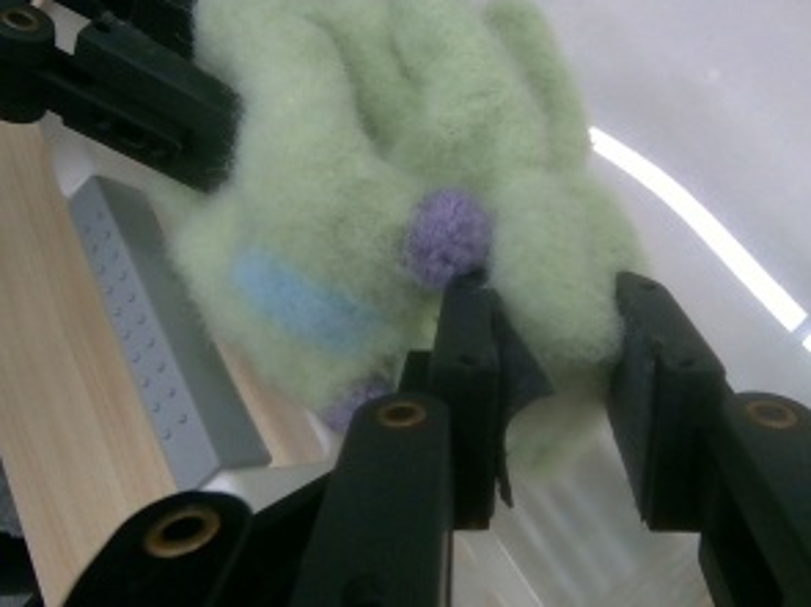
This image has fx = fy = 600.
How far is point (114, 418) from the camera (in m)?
0.218
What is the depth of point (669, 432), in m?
0.074
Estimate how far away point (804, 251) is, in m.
0.161
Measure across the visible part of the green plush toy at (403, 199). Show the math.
Real span ≈ 7.3 cm
Edges: (230, 161), (636, 250)
Apparent span = sqrt((636 - 230)^2 + (250 - 161)^2) = 416 px
